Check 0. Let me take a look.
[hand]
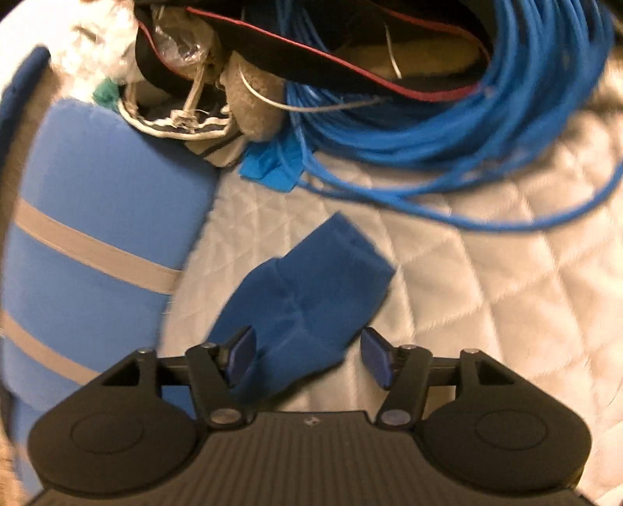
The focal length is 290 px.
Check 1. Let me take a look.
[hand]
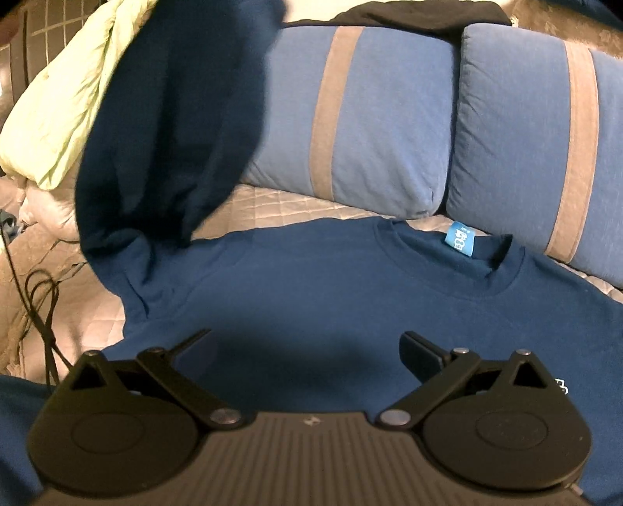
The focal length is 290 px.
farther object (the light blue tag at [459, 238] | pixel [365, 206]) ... pixel [365, 206]
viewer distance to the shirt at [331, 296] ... 10.9 in
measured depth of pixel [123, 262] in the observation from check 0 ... 13.9 in
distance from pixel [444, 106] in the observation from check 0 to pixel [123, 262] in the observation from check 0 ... 16.5 in
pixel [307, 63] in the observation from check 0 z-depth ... 7.1 in
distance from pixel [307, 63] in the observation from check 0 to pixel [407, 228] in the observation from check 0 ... 5.6 in
